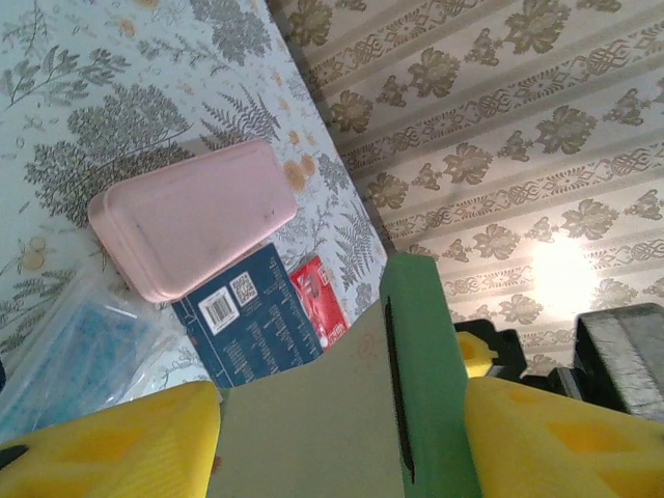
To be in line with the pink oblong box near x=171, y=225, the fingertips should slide 12.3 centimetres to the left.
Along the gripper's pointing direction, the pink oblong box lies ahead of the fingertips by 20.3 centimetres.
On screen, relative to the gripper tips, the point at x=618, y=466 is lower.
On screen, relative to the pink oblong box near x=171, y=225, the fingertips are lower.
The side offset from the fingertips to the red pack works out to 2.5 centimetres to the left.
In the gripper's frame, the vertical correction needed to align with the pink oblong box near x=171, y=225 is 4.1 centimetres down.
